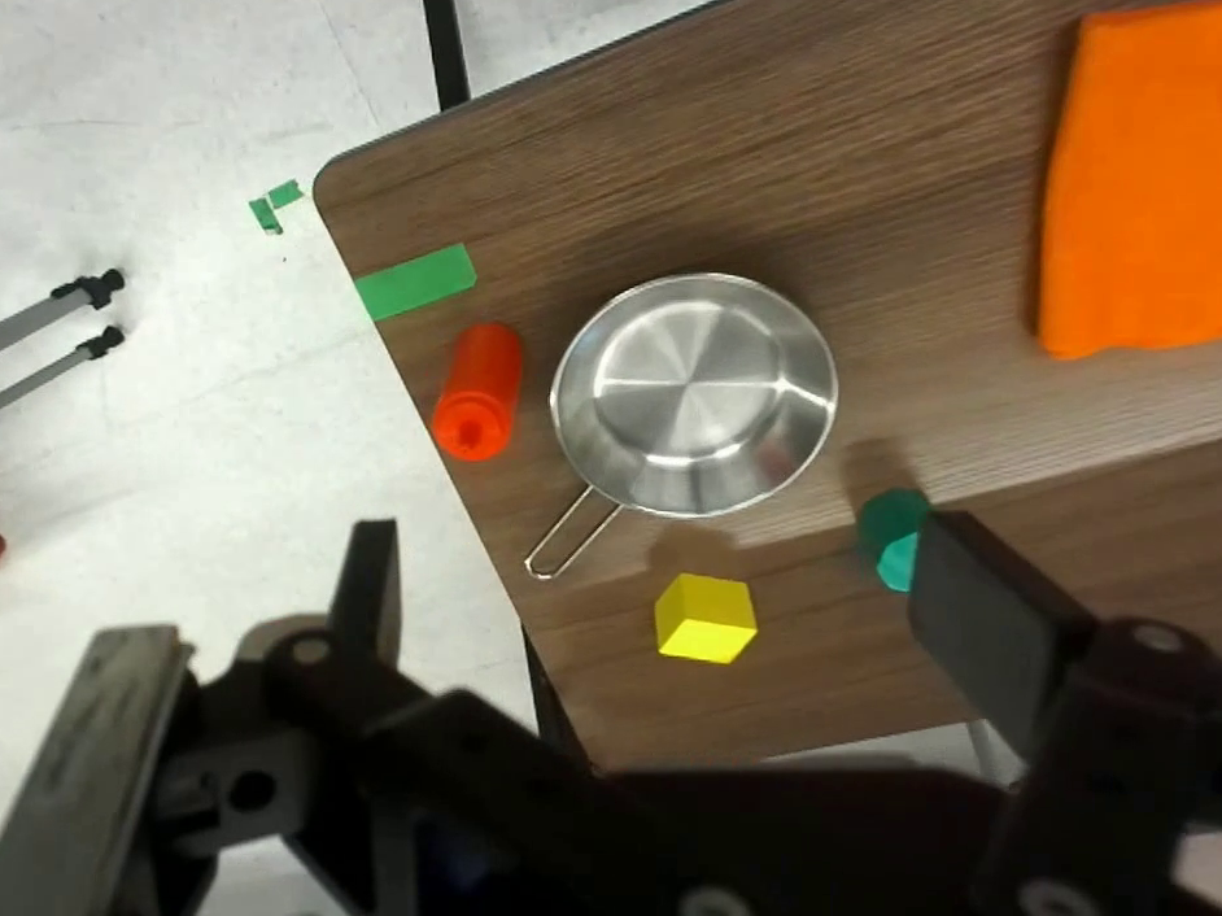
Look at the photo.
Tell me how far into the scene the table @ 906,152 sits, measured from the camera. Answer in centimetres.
~42.0 centimetres.
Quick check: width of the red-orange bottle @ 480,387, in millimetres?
~33 millimetres.
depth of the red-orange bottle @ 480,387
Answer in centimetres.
~41.0 centimetres.
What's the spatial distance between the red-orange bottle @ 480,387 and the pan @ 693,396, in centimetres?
~13.5 centimetres.
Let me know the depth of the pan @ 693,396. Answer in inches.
~19.3 inches.
